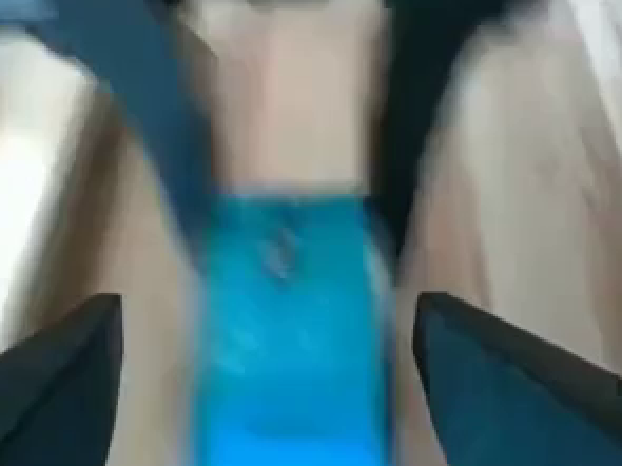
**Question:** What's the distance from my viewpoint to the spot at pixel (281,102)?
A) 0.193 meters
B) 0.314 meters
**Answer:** B

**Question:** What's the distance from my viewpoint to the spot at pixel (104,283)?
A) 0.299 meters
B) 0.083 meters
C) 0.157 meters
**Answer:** A

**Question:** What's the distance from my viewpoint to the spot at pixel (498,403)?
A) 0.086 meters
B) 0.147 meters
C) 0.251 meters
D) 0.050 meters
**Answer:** A

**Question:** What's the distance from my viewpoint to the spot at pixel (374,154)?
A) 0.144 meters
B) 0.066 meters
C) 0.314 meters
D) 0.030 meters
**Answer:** A

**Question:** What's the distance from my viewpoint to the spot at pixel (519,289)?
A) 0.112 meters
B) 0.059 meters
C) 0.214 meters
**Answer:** C

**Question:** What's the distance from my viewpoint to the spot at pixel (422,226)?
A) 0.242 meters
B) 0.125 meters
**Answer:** A

